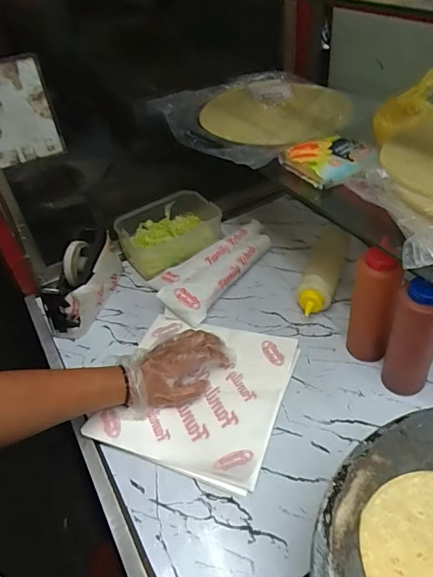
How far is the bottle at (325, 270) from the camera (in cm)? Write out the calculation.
Opposite edges: (336, 227), (306, 316)
Physical size ≈ 17.5 cm
Size in pixels = sqrt((336 - 306)^2 + (316 - 227)^2) = 94 px
Focal length ≈ 440 px
Distance from the camera = focal length * physical size / size in pixels = 440 * 17.5 / 94 = 81.9 cm
